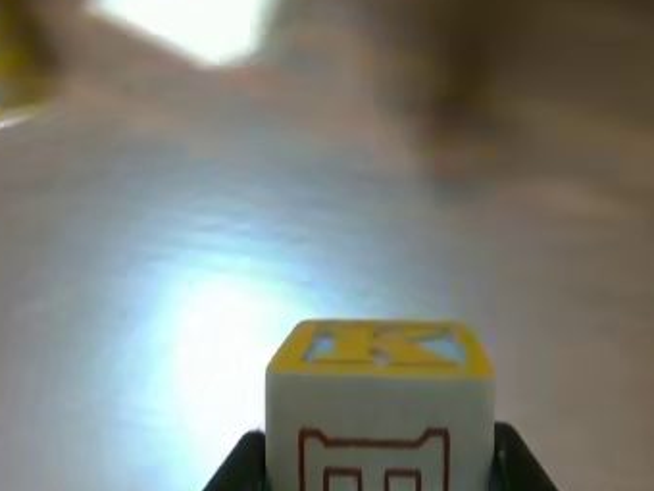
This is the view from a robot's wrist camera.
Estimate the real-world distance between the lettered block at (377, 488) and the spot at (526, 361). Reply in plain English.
The distance from the lettered block at (377, 488) to the spot at (526, 361) is 11.1 centimeters.
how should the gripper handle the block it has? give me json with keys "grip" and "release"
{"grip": "hold it steadily by two opposite sides", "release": "lower it until it rests flat on a surface, then open the fingers slowly"}
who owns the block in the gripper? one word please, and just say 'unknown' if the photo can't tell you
unknown
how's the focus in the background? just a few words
very blurry
